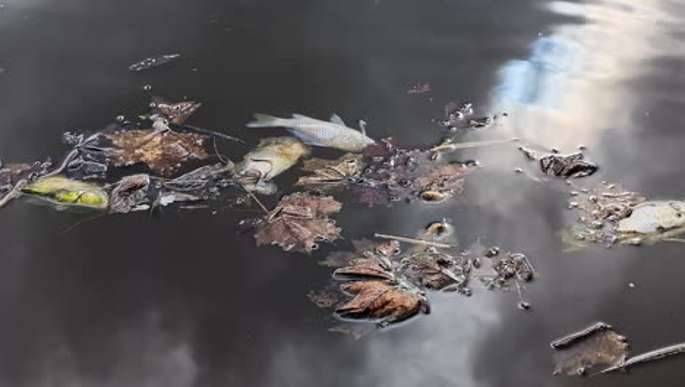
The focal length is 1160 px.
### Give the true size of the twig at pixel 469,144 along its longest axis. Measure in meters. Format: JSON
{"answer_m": 0.10}

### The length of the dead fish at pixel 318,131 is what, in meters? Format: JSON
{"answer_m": 0.16}

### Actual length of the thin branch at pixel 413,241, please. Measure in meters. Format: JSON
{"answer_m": 0.09}

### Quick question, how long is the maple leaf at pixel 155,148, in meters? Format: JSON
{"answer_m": 0.12}

